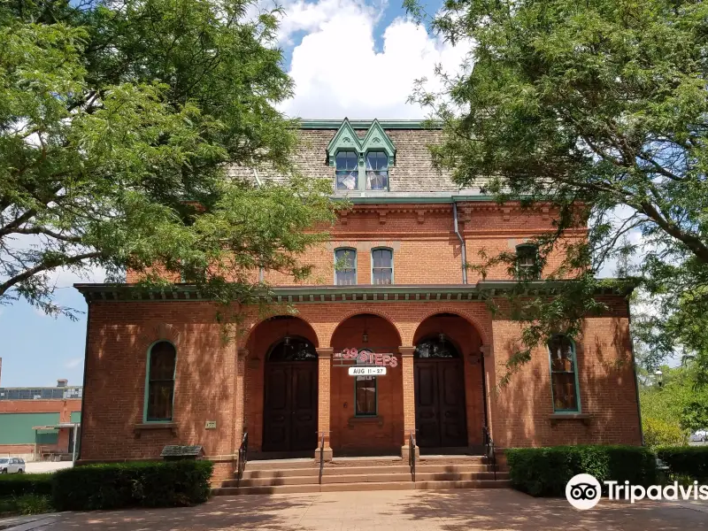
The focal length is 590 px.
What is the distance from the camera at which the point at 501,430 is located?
16.4 meters

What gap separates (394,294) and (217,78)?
26.6 feet

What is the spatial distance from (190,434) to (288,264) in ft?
20.2

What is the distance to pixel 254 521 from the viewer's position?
11.6m

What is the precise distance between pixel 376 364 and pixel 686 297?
883 cm

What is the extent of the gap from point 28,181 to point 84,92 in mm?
2398

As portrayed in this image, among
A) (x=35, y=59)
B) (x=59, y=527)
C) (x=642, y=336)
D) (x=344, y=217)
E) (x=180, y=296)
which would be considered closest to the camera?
(x=35, y=59)

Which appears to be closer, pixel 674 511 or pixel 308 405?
pixel 674 511

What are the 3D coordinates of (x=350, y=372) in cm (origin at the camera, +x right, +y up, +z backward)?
(-12, -319, -1782)

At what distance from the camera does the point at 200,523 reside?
37.9 ft

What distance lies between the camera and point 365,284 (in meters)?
19.5

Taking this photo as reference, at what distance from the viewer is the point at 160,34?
12.0m

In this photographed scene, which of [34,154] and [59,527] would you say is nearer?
[34,154]

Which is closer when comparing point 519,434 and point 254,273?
point 519,434

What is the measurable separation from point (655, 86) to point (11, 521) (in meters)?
15.3

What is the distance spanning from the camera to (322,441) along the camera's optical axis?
1647cm

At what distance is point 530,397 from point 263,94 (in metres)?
10.8

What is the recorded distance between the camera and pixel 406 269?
19936mm

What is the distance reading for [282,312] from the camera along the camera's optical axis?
16059 mm

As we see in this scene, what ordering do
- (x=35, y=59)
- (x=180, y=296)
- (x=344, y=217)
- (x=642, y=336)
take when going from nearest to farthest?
(x=35, y=59), (x=642, y=336), (x=180, y=296), (x=344, y=217)

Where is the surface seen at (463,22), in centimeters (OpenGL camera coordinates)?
(237, 525, -1282)

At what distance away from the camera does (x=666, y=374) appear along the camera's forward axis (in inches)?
1347

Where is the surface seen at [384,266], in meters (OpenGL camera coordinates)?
(1.03, -0.05, -20.08)
